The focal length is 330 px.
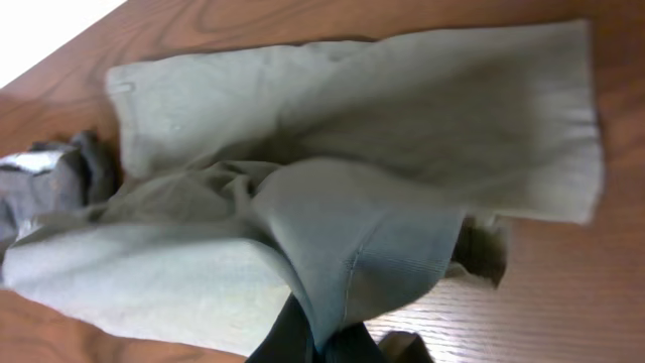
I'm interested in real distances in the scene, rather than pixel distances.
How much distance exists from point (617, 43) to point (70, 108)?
795 millimetres

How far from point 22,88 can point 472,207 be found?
990 mm

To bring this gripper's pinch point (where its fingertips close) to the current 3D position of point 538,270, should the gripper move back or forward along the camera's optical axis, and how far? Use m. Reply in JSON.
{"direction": "forward", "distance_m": 0.134}

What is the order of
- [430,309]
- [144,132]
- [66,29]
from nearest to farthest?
[430,309] < [144,132] < [66,29]

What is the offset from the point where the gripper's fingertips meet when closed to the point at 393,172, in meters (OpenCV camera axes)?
(0.065, -0.041, 0.191)

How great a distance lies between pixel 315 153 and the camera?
0.33 meters

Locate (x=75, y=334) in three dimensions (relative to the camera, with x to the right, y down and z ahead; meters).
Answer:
(-0.434, 0.274, 0.575)

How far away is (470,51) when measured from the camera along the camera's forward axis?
0.26 meters

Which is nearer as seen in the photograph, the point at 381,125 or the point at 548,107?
the point at 548,107

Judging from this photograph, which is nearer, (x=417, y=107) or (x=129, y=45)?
(x=417, y=107)

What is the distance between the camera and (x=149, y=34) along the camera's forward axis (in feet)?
1.62

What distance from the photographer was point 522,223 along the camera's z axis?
9.28 inches

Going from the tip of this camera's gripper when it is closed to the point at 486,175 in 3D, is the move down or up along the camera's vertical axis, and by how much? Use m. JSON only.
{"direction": "up", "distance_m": 0.038}

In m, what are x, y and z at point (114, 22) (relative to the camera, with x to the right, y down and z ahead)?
(-0.351, -0.269, 0.554)

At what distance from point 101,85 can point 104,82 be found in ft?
0.04

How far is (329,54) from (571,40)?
196 millimetres

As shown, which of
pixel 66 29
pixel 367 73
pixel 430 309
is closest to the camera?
pixel 430 309

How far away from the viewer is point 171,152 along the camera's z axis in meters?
0.45

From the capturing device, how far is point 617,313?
20.7 cm

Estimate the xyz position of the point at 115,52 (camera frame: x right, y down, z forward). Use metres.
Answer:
(-0.345, -0.215, 0.547)

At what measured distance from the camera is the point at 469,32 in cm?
26.0

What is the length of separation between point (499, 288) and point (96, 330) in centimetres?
60.9

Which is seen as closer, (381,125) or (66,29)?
(381,125)

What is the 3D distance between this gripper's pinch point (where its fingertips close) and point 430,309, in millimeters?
206

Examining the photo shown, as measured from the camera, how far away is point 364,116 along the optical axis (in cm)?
30.4

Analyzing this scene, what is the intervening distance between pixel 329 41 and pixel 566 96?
20.8 cm

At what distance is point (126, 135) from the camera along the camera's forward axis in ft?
1.69
